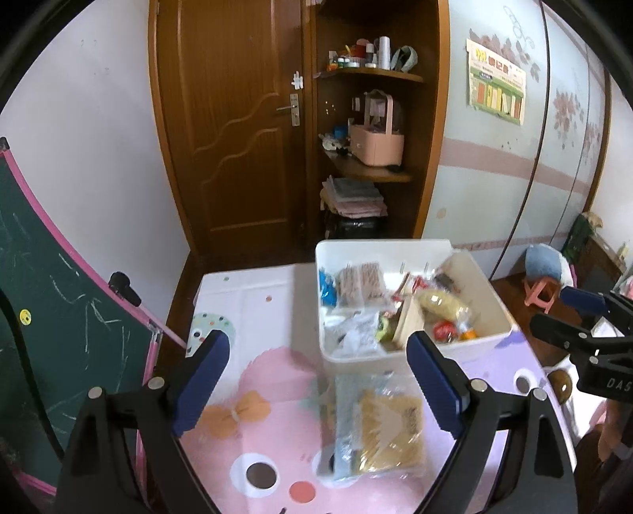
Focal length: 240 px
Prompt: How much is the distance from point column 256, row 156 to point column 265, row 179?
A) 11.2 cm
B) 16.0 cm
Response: B

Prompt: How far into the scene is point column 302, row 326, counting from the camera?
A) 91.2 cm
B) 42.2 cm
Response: B

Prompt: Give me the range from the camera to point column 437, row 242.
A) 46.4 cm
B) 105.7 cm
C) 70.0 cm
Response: A

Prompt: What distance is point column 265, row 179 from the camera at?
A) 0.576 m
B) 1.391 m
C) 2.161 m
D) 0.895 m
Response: B

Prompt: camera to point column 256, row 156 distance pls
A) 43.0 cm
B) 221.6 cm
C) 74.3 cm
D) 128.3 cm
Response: D

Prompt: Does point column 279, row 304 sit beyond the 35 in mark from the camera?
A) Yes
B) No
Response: B

